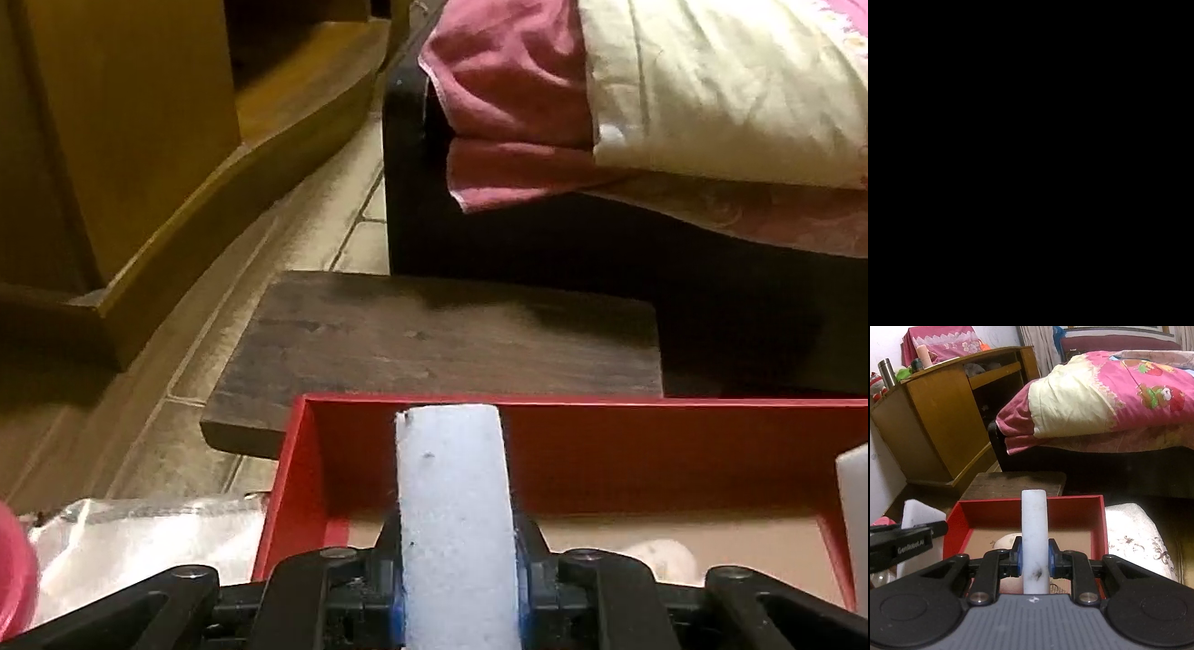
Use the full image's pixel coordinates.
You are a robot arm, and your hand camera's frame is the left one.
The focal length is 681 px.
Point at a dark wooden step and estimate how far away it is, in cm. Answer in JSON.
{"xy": [450, 338], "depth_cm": 42.8}
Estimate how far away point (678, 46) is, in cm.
35.3
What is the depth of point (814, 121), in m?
0.34
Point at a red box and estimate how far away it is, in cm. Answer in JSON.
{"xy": [595, 424], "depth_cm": 29.8}
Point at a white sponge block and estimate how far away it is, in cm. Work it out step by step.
Position in the image: (455, 492)
Edges: (403, 561), (518, 556)
Size in the image = sqrt((518 - 403)^2 + (561 - 556)^2) = 115 px
True size ≈ 1.8 cm
Depth = focal length * true size / size in the image = 681 * 1.8 / 115 = 10.7 cm
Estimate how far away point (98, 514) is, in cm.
31.1
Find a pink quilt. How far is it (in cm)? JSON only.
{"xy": [832, 58], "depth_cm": 33.4}
